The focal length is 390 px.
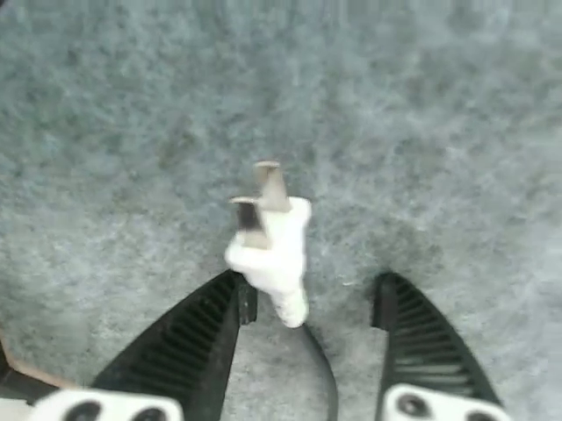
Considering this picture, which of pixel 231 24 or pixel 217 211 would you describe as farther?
pixel 217 211

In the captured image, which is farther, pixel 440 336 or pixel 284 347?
pixel 284 347

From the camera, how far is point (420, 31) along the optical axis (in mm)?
82

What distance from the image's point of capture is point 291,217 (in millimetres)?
100

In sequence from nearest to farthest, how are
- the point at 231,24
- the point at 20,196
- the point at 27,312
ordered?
the point at 231,24 < the point at 20,196 < the point at 27,312

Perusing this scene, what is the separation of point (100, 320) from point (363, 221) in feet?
0.292

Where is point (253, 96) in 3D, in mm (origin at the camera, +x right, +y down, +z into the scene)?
(-8, -26, 90)

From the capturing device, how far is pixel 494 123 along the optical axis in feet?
0.299

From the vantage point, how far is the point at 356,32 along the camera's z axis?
0.270 ft

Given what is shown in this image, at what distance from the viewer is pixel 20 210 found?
107 mm

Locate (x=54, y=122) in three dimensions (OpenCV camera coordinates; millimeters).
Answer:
(-55, -21, 94)

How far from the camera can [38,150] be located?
0.319 feet

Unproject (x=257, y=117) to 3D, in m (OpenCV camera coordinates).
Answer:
(-0.007, -0.022, 0.092)

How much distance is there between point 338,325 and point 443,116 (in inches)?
2.73

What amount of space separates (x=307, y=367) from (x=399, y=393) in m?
0.064

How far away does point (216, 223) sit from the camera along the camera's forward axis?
0.107 metres

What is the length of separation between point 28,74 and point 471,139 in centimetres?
10.2

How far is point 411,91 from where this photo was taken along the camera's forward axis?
88 millimetres

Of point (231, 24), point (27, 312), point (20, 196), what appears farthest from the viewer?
point (27, 312)

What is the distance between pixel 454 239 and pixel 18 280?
127mm

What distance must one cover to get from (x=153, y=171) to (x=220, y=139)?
0.77 inches

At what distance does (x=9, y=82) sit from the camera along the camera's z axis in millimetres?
89
